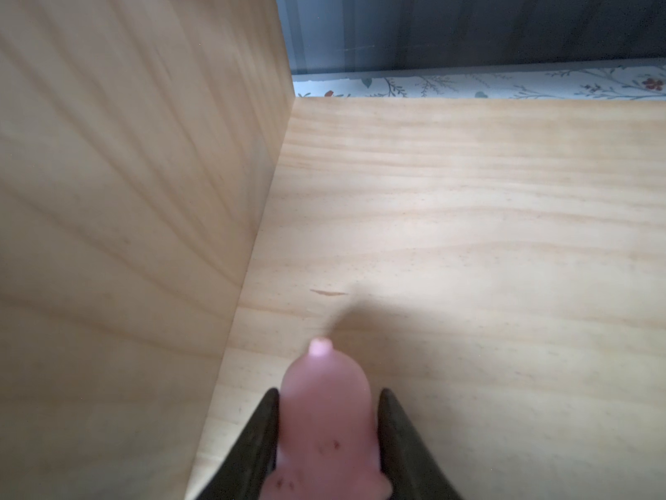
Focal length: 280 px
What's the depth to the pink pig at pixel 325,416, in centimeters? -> 7.8 centimetres.
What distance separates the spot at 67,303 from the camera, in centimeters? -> 5.4 centimetres.
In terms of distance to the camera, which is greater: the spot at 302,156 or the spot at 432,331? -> The spot at 302,156.
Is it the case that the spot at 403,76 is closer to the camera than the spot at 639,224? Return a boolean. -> False
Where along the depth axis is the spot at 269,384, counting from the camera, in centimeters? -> 11.0 centimetres.
